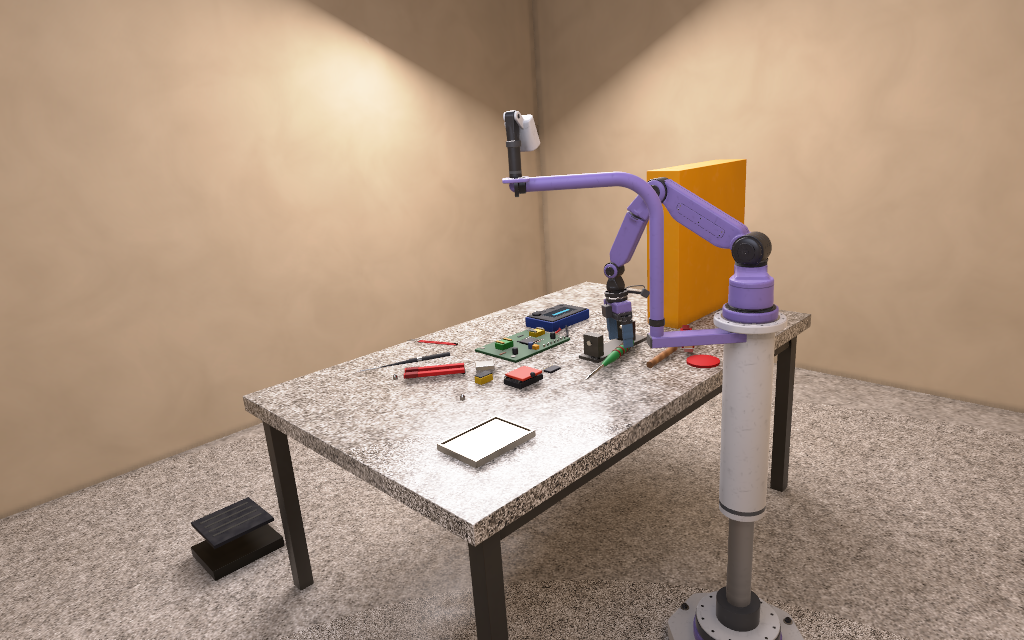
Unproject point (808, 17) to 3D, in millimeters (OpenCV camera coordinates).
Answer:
(1514, -1545, 3266)

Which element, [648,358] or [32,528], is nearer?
[648,358]

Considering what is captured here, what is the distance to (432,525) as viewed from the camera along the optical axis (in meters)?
2.482

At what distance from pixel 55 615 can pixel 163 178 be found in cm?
185.1

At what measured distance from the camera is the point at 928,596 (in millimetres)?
1955

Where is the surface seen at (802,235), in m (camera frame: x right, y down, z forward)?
(1.615, -0.470, 3.556)

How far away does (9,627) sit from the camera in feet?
6.860

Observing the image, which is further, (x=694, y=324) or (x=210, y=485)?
(x=210, y=485)

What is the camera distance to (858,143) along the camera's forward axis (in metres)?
3.248

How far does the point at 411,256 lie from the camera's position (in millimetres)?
4057

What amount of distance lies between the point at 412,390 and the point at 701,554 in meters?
1.165

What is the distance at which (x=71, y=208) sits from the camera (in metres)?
2.742

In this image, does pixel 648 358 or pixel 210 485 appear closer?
pixel 648 358

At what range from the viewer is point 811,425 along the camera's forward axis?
3064 millimetres

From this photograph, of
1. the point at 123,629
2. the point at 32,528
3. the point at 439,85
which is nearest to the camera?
the point at 123,629

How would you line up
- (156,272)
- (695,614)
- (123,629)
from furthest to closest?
(156,272)
(123,629)
(695,614)

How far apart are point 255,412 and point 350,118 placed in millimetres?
2205

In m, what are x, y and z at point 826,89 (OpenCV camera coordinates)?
(1.618, -1.186, 3.290)

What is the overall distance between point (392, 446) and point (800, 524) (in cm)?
160.8

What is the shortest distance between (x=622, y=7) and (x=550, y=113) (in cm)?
86.5

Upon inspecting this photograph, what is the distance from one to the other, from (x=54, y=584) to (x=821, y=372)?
3739mm

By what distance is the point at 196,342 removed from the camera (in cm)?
319.8

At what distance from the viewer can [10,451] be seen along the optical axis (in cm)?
272.2
